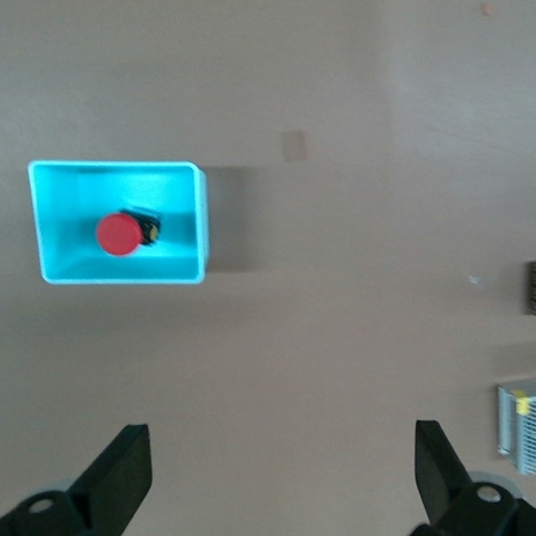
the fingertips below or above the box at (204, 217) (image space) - below
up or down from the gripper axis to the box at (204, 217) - up
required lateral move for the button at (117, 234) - left
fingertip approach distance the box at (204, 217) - 27 centimetres
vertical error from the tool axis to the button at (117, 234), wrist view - 7 centimetres up
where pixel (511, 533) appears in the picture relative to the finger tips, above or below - below
